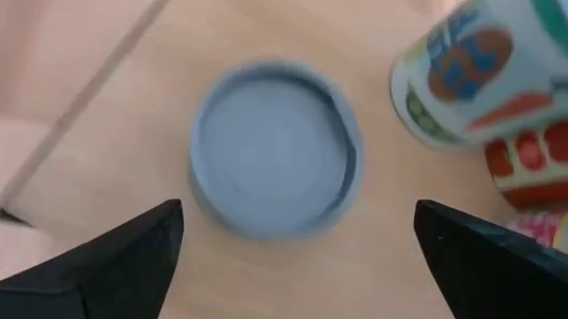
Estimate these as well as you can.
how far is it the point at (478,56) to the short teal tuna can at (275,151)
3.4 inches.
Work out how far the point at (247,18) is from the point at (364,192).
4.1 inches.
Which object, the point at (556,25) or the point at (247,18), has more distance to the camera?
The point at (247,18).
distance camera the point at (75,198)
5.1 inches.
